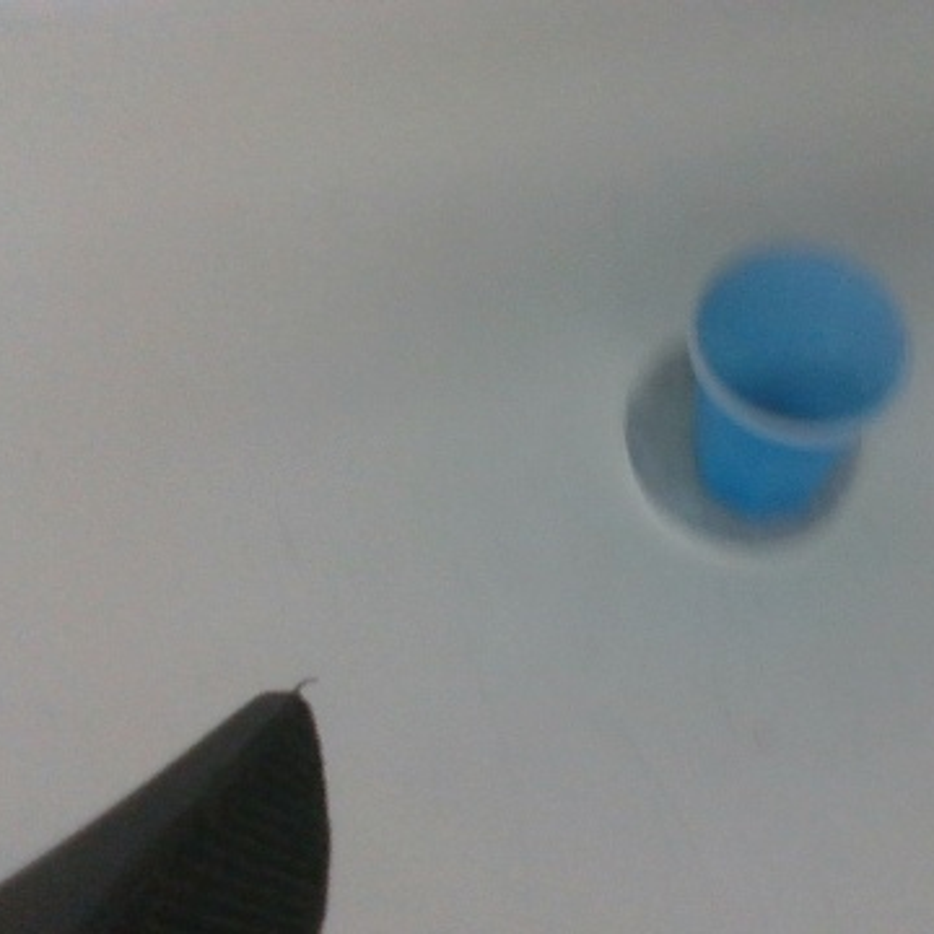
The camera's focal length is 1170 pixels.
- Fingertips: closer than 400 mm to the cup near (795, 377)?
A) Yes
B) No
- A) Yes
